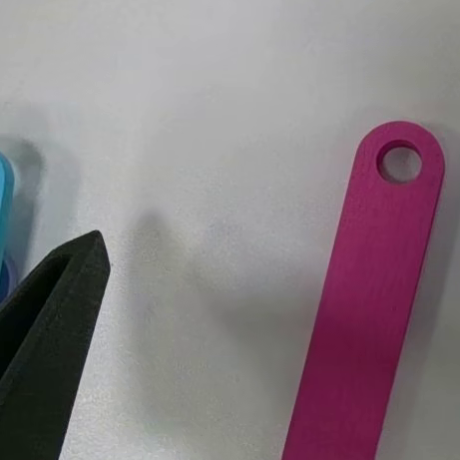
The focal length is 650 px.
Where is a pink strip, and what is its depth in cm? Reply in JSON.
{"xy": [387, 211], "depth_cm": 12.9}
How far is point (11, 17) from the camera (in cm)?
15.2
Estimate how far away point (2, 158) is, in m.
0.138
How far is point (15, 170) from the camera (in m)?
0.149
